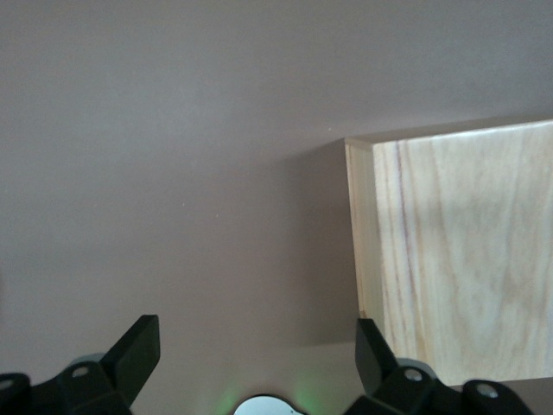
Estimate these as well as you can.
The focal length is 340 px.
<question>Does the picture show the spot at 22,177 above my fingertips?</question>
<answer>yes</answer>
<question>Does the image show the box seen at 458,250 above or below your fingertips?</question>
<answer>above</answer>
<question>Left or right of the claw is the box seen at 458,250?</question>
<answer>right</answer>
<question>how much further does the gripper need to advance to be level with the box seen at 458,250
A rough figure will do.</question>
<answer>0.25m</answer>
